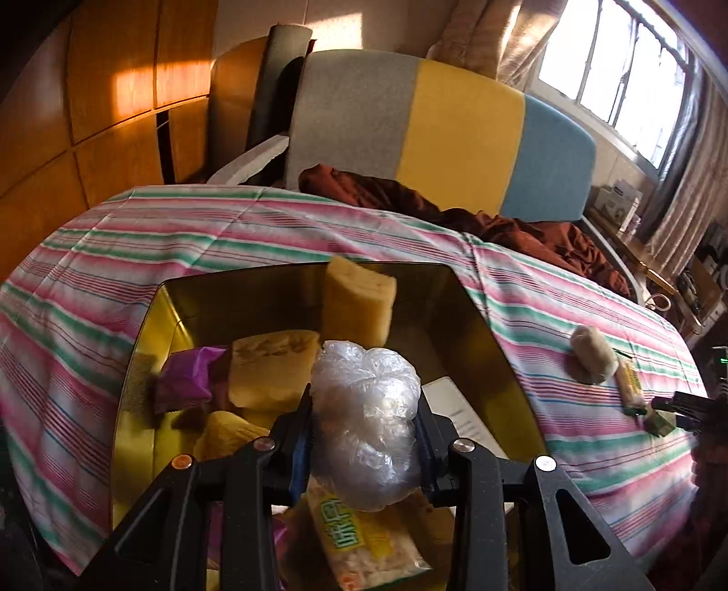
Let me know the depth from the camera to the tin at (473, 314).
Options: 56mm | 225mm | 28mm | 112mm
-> 225mm
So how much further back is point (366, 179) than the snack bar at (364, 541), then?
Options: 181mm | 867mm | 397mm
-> 397mm
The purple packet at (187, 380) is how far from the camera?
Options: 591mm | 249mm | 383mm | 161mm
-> 161mm
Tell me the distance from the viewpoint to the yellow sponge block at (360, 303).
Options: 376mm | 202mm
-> 202mm
